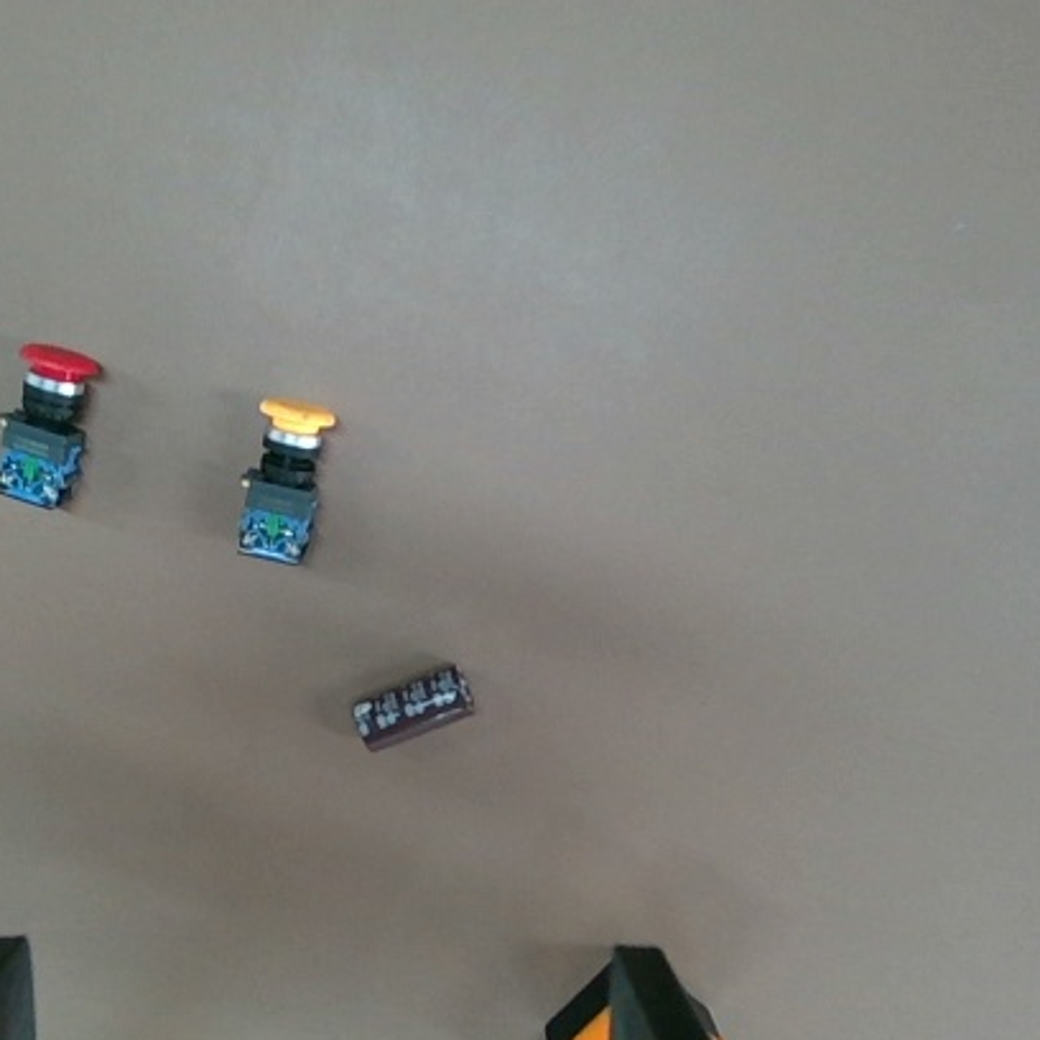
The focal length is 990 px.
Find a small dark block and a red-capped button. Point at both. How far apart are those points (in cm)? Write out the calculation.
Small dark block: at (426, 702), depth: about 53.1 cm
Red-capped button: at (52, 363), depth: about 48.3 cm
Difference in the image plane: about 25.2 cm
Depth difference = 53.1 - 48.3 = 4.8 cm
Distance = sqrt(difference in the image plane^2 + depth difference^2) = sqrt(25.2^2 + 4.8^2) = 25.7 cm
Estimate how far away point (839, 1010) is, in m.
0.596
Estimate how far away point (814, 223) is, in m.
0.484
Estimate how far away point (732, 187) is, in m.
0.481
